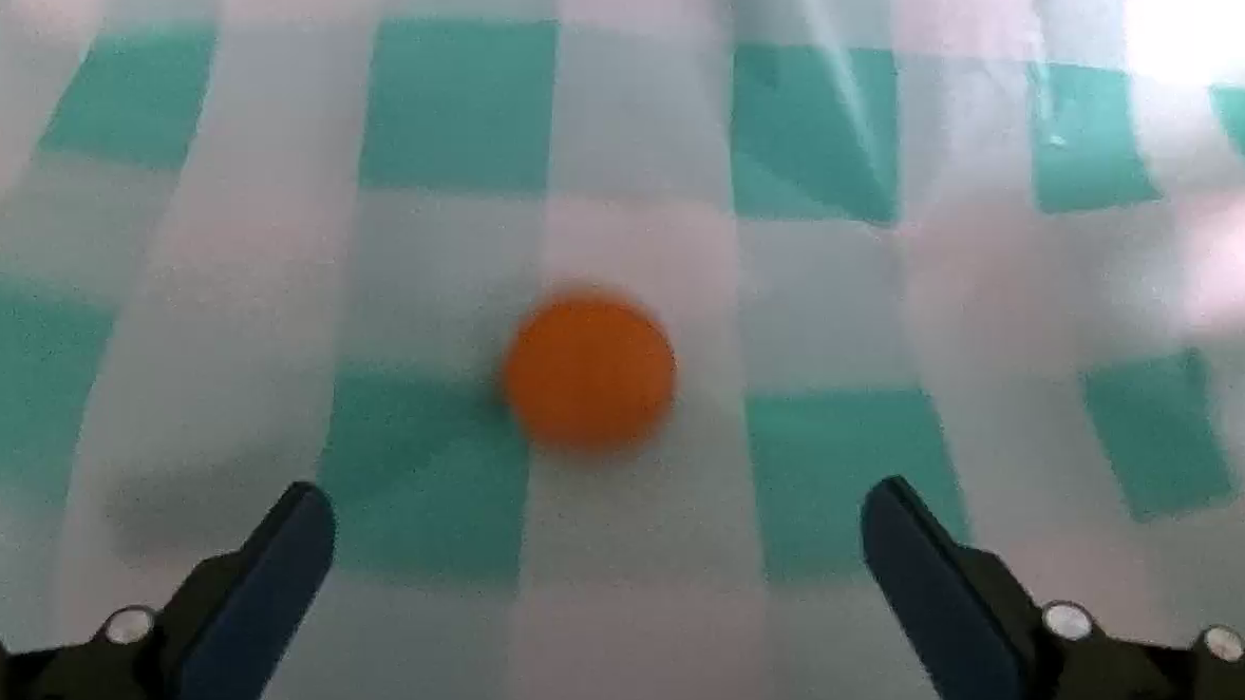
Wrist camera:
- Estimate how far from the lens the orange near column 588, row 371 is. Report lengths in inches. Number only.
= 5.7
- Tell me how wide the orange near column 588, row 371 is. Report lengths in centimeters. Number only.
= 4.0
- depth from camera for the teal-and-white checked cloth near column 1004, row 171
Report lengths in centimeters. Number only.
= 19.2
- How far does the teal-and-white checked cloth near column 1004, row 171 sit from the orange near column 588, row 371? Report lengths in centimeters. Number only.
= 16.2
